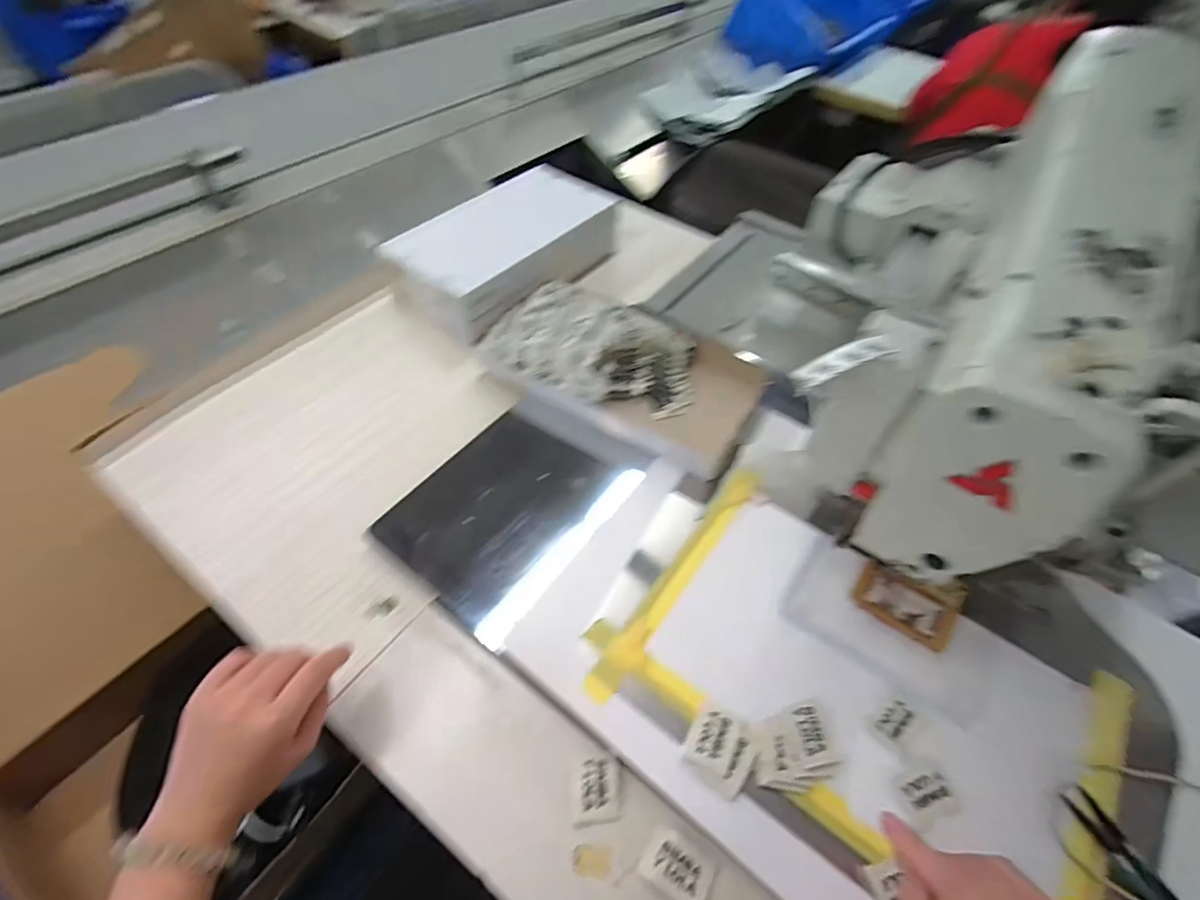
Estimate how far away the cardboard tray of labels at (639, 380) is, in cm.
64.3
